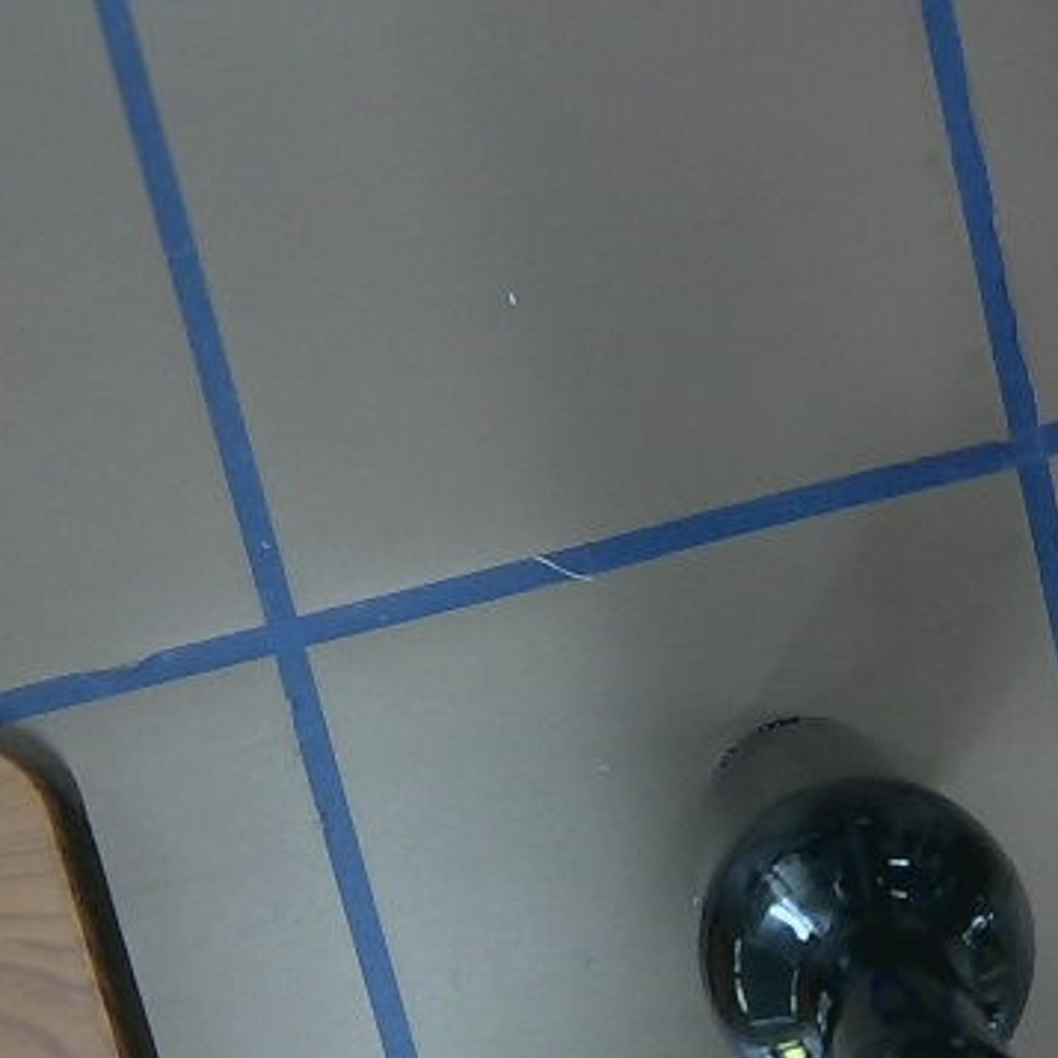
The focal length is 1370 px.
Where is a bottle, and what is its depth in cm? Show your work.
Pixel: (866, 932)
Edge pixels: (708, 986), (1030, 970)
Span in the image = √((1030 - 708)² + (986 - 970)²) = 322 px
Physical span ≈ 6.9 cm
Depth = focal length · physical span / span in the image = 1370 · 6.9 / 322 = 29.4 cm
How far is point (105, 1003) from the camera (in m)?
0.443
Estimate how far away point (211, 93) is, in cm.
41.9
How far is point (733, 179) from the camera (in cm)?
42.3
